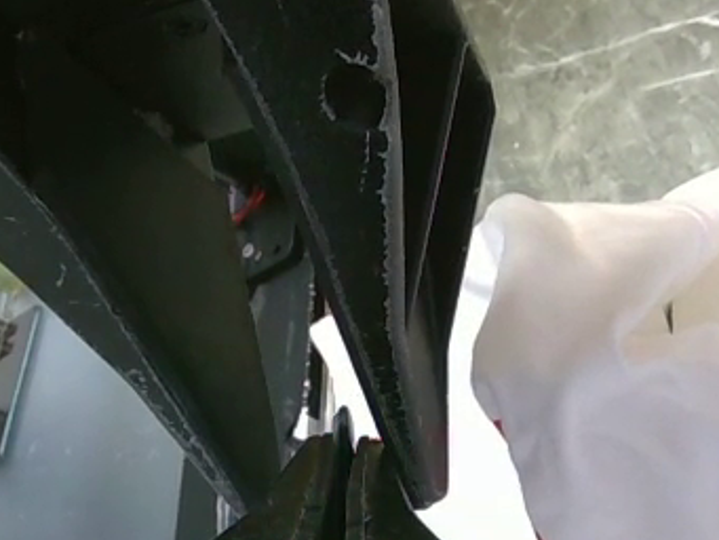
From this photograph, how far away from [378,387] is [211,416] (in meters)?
0.034

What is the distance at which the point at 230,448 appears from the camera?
149mm

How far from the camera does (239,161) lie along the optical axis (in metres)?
0.565

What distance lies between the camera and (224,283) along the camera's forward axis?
0.535 ft

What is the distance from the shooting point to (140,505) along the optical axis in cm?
55.7

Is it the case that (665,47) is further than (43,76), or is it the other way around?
(665,47)

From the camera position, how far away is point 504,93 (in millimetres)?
448

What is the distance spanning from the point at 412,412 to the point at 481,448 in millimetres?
238

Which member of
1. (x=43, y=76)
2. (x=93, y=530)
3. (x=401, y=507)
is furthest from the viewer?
(x=93, y=530)

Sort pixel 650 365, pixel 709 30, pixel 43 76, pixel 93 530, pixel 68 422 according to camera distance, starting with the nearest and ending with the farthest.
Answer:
1. pixel 43 76
2. pixel 650 365
3. pixel 709 30
4. pixel 93 530
5. pixel 68 422

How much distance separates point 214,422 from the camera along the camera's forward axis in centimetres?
14.5

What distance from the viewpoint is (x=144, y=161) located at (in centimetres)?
14.6

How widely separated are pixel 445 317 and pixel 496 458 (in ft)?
0.709

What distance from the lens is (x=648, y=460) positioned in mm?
160

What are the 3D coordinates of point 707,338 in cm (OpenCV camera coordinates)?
(9.7, 1.9, 22.9)

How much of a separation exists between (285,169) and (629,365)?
91 mm

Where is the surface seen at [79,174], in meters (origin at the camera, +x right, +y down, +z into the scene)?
(-0.042, -0.014, 0.127)

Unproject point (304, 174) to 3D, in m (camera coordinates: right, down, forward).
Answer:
(-0.007, -0.012, 0.111)

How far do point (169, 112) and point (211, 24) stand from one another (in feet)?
0.091

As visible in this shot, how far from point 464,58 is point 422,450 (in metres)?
0.069

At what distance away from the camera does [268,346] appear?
51.6 centimetres

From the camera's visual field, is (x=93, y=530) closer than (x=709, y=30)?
No

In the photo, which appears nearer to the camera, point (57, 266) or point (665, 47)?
point (57, 266)
